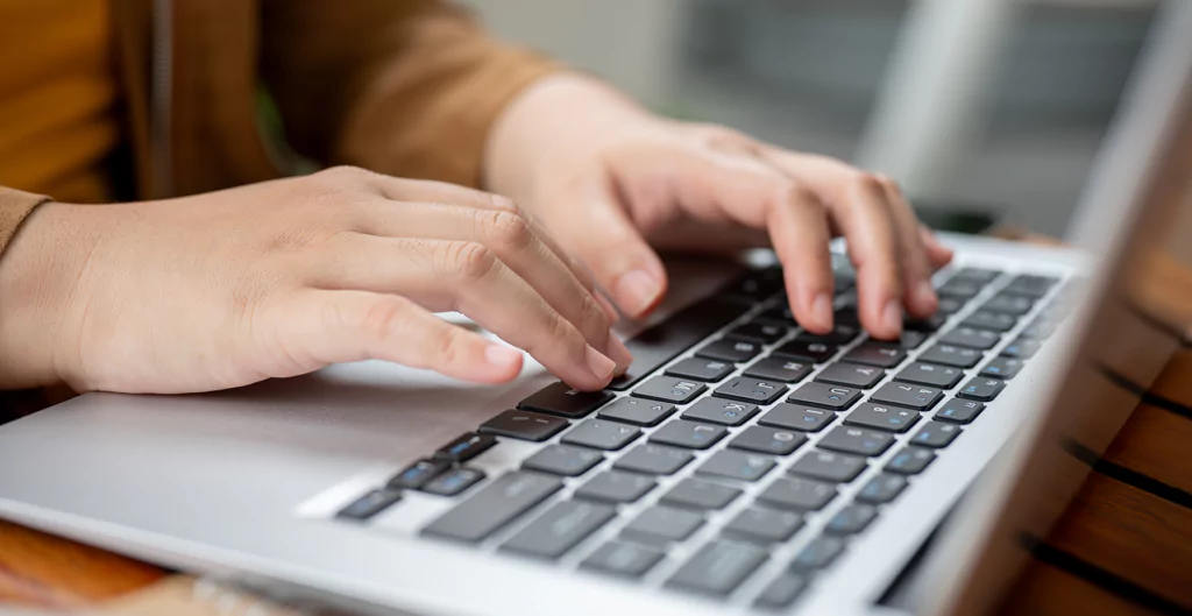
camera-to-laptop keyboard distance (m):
0.473
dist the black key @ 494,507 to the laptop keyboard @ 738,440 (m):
0.080
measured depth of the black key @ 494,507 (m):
0.429
